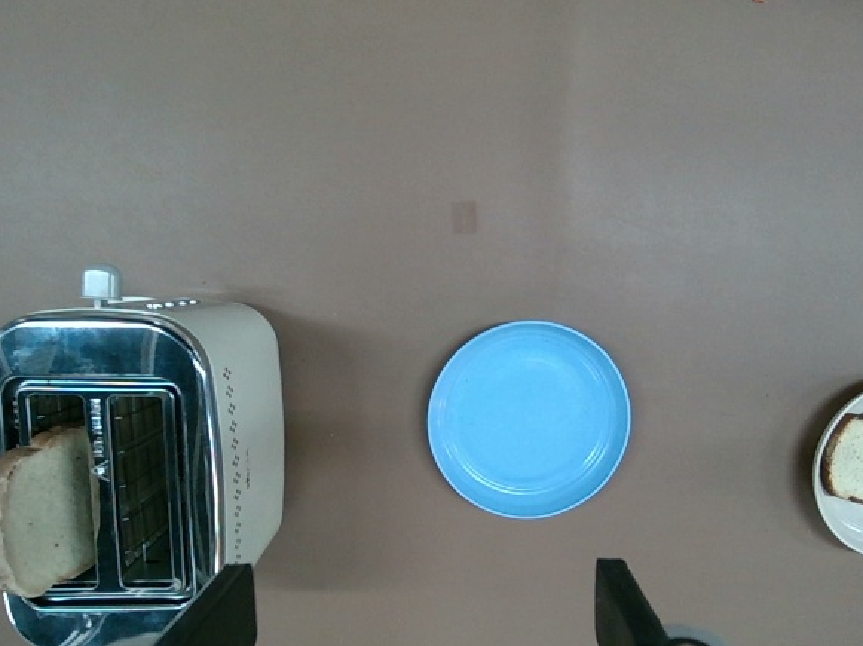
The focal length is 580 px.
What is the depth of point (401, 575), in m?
0.603
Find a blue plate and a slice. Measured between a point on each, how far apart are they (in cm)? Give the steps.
Blue plate: pixel (528, 410), depth ~ 57.6 cm
Slice: pixel (42, 505), depth ~ 37.2 cm
Gap across the image ~ 34.2 cm
Depth gap = 57.6 - 37.2 = 20.4 cm
Straight-line distance = sqrt(gap across the image**2 + depth gap**2) = sqrt(34.2**2 + 20.4**2) = 39.8 cm
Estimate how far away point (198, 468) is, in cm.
39.3
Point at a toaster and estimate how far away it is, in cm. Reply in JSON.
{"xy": [171, 380], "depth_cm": 38.1}
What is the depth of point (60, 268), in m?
0.542
